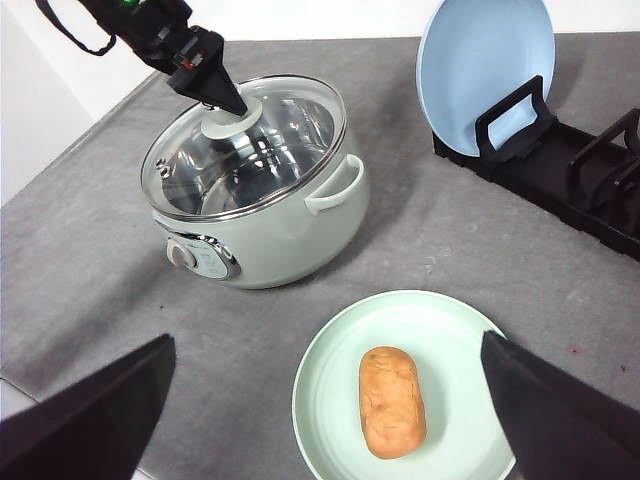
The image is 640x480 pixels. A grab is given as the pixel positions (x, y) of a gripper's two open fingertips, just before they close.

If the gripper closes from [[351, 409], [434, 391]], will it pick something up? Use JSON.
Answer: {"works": true}

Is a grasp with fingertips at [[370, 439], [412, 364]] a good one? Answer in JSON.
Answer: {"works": false, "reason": "too_narrow"}

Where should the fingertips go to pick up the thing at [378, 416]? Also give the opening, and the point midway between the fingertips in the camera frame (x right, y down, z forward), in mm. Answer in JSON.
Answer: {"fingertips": [[351, 409], [435, 397]], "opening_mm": 72, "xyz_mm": [54, 140, 385]}

